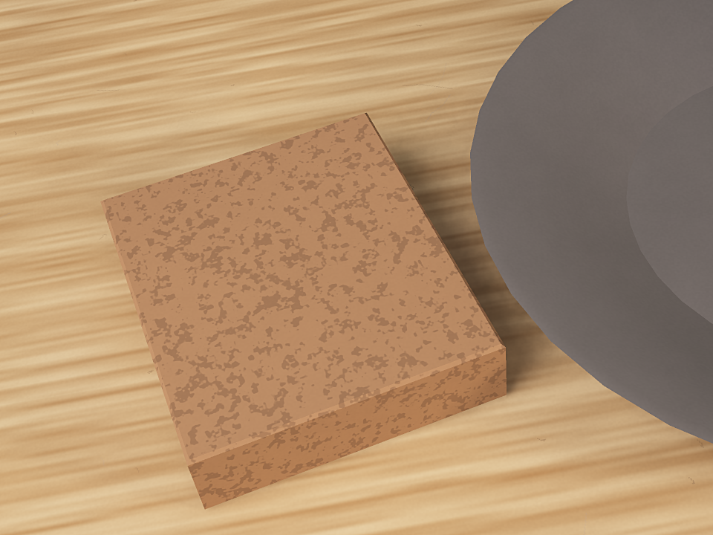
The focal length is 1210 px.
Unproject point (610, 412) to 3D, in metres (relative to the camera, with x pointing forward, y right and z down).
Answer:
(0.283, 0.060, 0.034)

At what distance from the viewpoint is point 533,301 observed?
28.1cm

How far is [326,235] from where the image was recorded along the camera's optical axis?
301 mm

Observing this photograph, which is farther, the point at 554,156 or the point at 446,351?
the point at 554,156

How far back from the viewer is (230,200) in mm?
313

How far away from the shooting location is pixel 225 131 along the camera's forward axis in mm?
362

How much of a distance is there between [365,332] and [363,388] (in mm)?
16

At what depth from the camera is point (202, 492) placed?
271 millimetres

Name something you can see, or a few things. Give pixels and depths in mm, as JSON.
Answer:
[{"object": "box", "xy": [299, 307], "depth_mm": 287}]

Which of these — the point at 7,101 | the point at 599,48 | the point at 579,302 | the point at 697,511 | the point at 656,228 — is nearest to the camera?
the point at 697,511

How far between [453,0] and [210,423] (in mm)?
185

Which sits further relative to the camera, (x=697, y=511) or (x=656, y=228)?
(x=656, y=228)

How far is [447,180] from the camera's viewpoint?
0.34 metres

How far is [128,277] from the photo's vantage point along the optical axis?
0.983 ft

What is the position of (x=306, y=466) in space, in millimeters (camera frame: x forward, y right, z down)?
(279, -12, 46)

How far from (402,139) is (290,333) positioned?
0.09m

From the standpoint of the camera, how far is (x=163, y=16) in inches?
15.86

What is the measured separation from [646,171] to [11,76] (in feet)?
0.67
